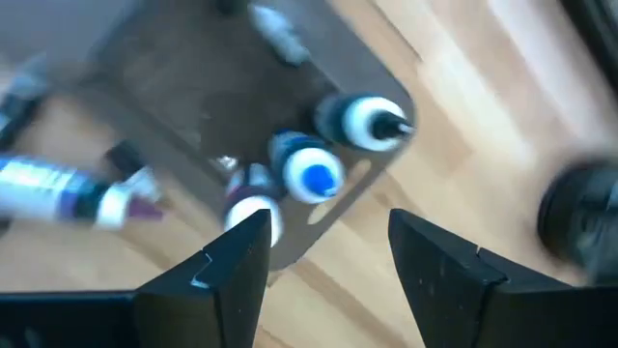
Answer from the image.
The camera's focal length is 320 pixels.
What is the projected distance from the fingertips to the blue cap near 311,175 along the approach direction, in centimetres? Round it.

Something like 7 centimetres.

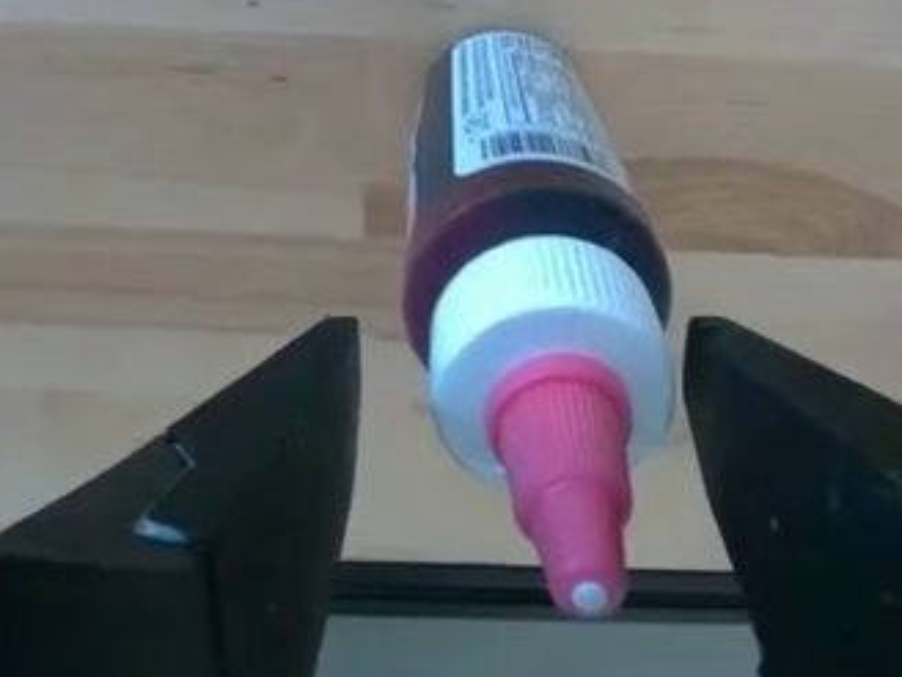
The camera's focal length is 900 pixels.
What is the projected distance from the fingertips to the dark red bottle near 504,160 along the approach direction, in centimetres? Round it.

Something like 2 centimetres.

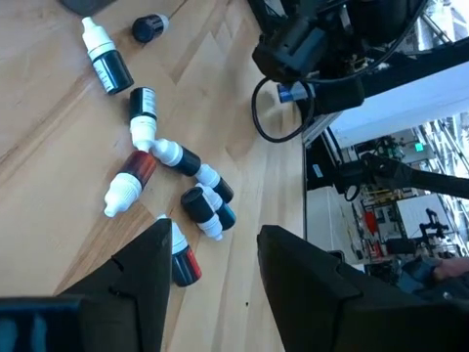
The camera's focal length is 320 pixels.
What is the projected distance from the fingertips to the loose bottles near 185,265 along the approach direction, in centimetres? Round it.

Something like 7 centimetres.

